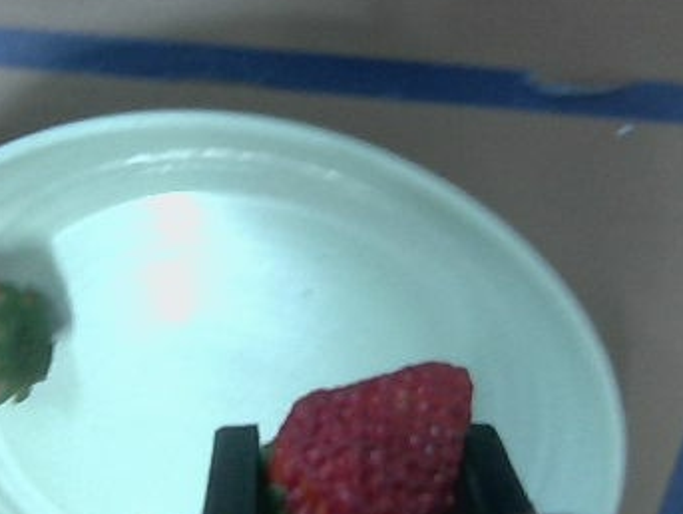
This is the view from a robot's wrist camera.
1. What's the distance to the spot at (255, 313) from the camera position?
Approximately 23.3 centimeters
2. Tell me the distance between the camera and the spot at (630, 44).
Approximately 20.2 centimeters
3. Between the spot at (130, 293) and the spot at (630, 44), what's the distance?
Approximately 12.9 centimeters
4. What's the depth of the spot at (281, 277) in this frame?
Approximately 22.7 centimeters
